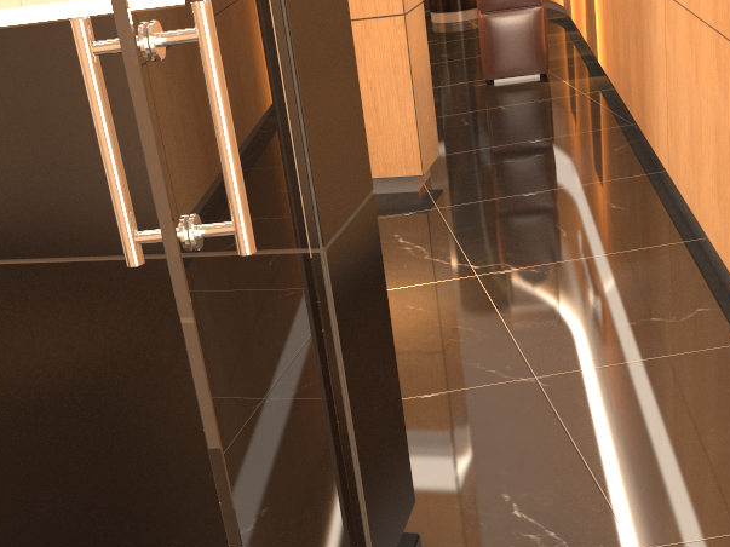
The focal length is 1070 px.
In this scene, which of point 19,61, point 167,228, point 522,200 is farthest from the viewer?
point 522,200

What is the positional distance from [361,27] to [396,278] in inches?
60.5

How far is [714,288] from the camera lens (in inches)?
161

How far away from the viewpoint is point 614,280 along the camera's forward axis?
14.1 feet

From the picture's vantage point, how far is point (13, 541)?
2792 millimetres

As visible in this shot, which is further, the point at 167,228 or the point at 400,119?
the point at 400,119

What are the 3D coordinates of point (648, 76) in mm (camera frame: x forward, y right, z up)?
(5505, 1420, 985)

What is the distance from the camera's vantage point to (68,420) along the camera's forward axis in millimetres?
2581

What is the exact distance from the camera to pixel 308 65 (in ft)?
7.08

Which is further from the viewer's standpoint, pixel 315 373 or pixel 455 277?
pixel 455 277

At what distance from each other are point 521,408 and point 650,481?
57 cm

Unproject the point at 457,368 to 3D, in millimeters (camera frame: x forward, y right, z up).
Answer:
(3736, 319, -331)

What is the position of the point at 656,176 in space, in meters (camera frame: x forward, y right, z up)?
(5.47, 1.46, 0.49)

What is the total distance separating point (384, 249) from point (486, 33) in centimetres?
348

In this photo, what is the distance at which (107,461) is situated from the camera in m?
2.60

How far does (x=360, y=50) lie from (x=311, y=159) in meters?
3.48

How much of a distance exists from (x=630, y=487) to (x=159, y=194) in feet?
6.61

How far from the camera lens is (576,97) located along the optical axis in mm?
7331

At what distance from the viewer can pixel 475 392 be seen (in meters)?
3.55

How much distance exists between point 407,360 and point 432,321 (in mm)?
336

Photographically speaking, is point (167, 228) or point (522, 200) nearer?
point (167, 228)

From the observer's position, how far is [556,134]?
649cm

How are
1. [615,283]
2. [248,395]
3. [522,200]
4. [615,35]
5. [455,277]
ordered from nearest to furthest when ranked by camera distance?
[248,395]
[615,283]
[455,277]
[522,200]
[615,35]
